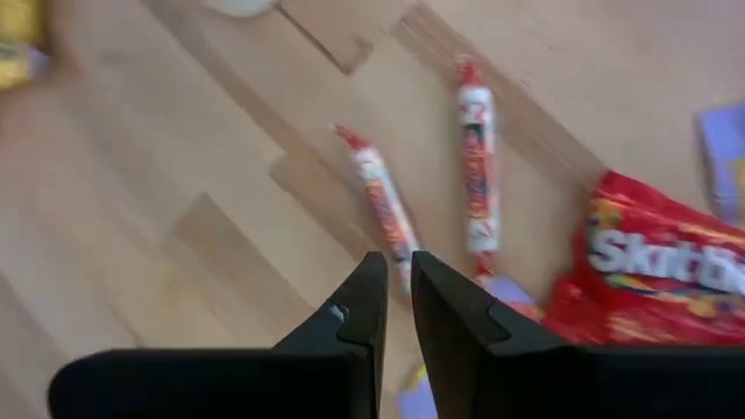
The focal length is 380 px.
Query: Along the approach direction, how far is the yellow candy packet past the fingertips?
Result: about 10.7 centimeters
Query: Which direction along the image's vertical axis must the gripper shift to point at the yellow candy packet?
Result: up
Query: is the yellow candy packet more right than the gripper fingers
Reply YES or NO.
Result: NO
